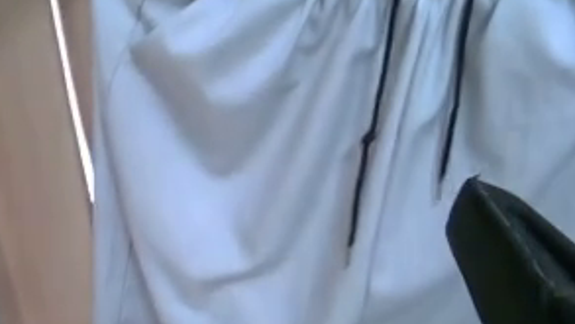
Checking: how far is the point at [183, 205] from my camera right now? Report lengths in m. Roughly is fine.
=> 0.61 m
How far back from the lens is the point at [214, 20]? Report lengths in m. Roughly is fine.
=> 0.49 m
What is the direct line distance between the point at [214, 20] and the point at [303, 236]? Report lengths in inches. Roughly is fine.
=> 10 in
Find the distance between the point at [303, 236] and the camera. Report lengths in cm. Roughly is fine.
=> 65 cm
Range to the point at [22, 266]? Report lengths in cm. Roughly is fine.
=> 79 cm
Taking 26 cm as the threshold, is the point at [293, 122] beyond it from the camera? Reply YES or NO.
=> YES
